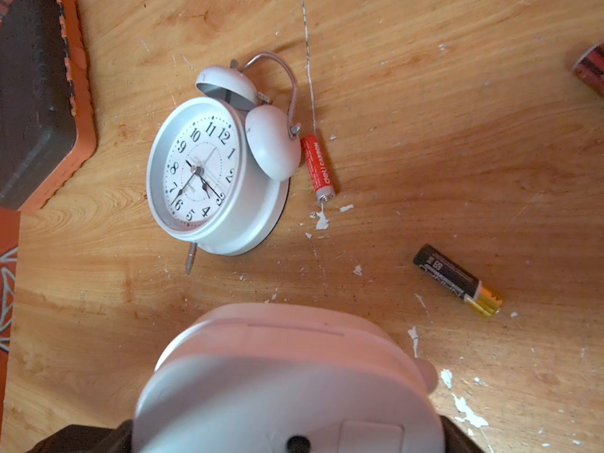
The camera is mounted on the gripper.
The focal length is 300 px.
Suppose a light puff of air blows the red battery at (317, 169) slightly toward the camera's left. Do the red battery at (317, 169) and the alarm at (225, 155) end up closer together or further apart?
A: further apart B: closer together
B: closer together
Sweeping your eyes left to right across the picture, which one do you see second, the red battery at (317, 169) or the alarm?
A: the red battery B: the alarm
A: the red battery
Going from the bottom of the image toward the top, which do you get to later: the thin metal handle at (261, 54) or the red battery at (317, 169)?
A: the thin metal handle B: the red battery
A: the thin metal handle
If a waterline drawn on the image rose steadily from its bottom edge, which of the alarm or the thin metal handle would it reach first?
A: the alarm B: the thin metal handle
A: the alarm
